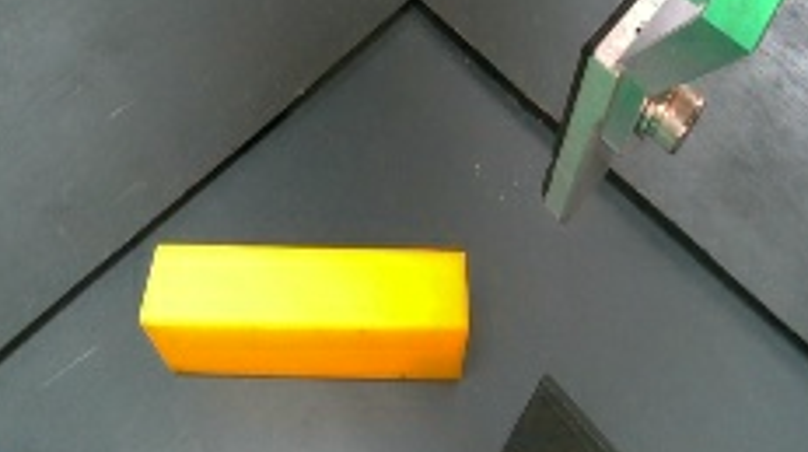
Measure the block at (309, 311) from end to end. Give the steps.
True span ≈ 14.9 cm
Edge pixels: (141, 311), (466, 311)
Apparent span = 466 − 141 = 325 px
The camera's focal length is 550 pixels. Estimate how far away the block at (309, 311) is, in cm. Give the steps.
Distance = focal length × true span ÷ apparent span = 550 × 14.9 ÷ 325 = 25.2 cm
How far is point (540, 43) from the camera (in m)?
0.361
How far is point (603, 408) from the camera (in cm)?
27.9
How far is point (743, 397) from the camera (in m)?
0.282
